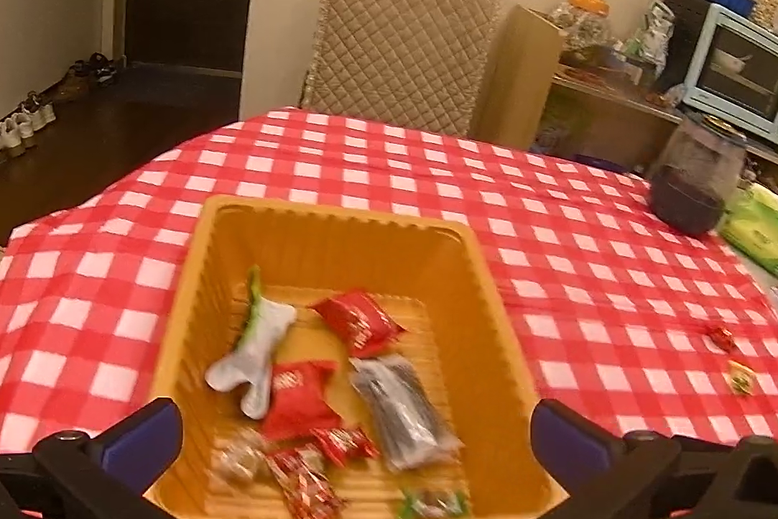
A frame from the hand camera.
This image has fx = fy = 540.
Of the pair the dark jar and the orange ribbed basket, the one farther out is the dark jar.
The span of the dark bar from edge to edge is 38 mm.
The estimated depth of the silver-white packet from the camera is 338 mm.
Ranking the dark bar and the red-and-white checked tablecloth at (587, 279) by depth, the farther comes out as the red-and-white checked tablecloth.
